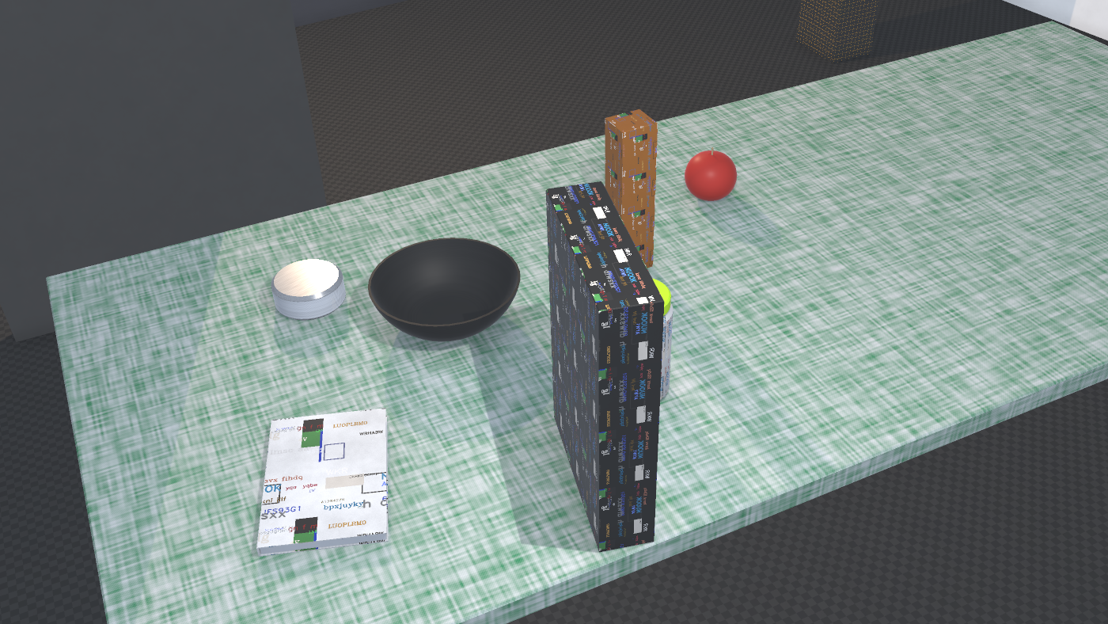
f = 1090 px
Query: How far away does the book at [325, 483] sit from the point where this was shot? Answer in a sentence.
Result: It's 106 centimeters away.
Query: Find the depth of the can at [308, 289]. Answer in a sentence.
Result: It's about 128 centimeters away.
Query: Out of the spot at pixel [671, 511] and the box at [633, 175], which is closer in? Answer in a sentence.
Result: The closer one is the spot at pixel [671, 511].
